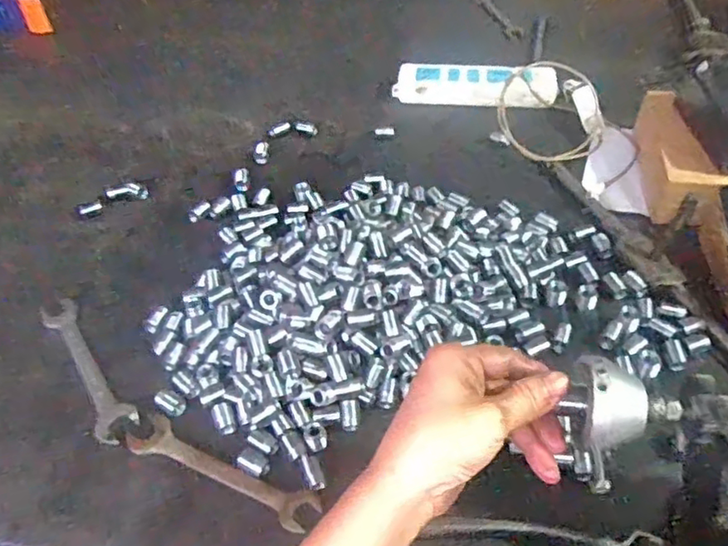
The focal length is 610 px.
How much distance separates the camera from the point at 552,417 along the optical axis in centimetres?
35.0

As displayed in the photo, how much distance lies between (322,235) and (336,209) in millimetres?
90

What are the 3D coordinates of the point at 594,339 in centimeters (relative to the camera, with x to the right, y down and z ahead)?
(21.3, 6.2, 57.2)

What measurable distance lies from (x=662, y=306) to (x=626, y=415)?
0.970 ft

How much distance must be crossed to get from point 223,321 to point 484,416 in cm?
31.3

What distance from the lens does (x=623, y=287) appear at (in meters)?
0.61

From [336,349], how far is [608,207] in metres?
0.38

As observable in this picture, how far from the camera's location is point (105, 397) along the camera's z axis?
1.757 ft

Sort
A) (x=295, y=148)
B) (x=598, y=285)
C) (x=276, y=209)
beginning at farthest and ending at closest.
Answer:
(x=295, y=148), (x=276, y=209), (x=598, y=285)

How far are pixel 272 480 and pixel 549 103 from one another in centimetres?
60.0

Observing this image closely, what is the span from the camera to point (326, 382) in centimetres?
51.9

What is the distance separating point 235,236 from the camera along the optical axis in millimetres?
668

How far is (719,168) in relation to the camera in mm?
638

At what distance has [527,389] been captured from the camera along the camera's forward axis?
336 mm

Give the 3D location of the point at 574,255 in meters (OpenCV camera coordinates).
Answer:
(0.216, -0.018, 0.636)

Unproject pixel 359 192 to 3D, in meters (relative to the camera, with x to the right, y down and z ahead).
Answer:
(-0.007, -0.094, 0.722)

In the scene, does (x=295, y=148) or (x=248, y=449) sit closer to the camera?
(x=248, y=449)

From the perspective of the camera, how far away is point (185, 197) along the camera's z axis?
73.1 centimetres

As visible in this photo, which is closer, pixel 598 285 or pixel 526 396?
pixel 526 396

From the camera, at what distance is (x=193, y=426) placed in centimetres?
51.4

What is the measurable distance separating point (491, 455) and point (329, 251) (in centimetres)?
30.2

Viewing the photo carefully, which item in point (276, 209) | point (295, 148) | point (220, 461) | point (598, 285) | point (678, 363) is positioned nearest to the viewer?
point (220, 461)

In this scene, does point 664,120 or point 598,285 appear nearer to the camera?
point 598,285
